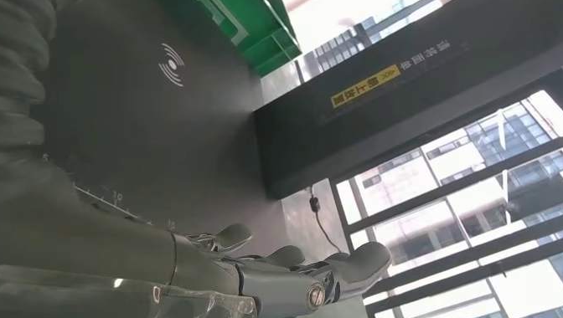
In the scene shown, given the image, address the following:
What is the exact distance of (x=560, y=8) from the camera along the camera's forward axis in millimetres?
389

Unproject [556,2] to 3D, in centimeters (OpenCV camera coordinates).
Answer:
(30.9, -17.5, 39.5)

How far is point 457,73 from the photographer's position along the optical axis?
16.39 inches

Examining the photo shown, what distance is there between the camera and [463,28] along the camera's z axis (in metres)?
0.443

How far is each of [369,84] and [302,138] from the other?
4.47 inches

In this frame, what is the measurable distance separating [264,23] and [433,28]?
1.078ft

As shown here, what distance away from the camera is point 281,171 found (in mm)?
483

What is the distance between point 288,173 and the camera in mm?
478

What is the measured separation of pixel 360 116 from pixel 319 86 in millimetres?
97

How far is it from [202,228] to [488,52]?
370 millimetres

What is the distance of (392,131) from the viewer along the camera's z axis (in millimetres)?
430

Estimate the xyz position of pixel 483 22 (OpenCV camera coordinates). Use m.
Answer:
(0.247, -0.167, 0.432)

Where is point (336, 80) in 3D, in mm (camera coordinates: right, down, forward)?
(79, -112, 514)

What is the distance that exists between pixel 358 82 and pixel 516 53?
183 millimetres

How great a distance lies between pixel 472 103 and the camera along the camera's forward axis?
41.0 centimetres

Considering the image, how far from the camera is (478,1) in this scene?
0.453 m

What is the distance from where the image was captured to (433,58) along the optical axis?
1.454 ft
